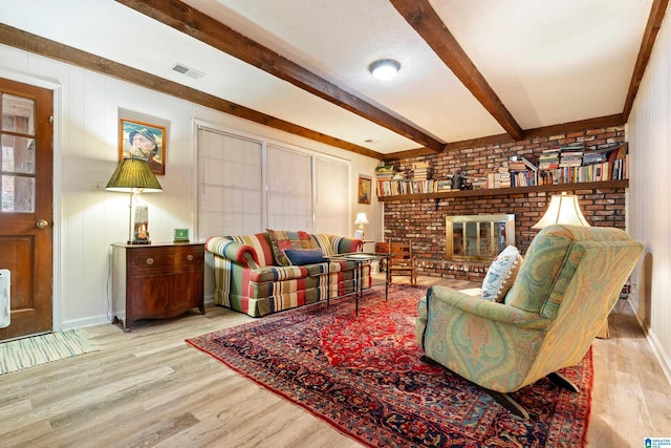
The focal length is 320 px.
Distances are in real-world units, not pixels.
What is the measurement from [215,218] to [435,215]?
4.01 metres

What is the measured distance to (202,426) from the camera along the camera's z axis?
148 cm

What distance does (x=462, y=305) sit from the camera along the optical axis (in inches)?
67.2

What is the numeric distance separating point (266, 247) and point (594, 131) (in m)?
4.93

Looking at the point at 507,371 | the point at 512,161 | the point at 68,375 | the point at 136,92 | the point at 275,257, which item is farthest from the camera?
the point at 512,161

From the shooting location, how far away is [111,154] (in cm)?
312

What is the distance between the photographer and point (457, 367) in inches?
70.2

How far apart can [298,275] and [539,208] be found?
4.01m

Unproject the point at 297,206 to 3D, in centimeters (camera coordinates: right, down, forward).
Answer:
(-60, -28, 503)

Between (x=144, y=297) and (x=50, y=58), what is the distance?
221 cm

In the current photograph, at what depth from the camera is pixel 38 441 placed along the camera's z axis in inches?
54.1

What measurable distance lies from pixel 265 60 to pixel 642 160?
3.79 meters

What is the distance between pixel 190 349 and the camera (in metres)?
2.38

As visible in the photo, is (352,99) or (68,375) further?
(352,99)

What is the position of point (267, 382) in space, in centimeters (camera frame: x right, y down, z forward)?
(-40, 94, 189)

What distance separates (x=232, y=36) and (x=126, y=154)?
1.66 meters

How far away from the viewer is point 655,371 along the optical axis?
203cm

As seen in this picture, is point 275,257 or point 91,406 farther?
point 275,257

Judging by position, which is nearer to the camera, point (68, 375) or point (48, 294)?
point (68, 375)

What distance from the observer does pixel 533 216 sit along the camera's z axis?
200 inches

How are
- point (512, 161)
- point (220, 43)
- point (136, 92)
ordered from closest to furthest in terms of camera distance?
point (220, 43)
point (136, 92)
point (512, 161)

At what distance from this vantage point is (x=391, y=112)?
438cm

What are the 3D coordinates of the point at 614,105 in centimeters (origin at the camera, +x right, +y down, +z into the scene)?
(358, -152, 409)
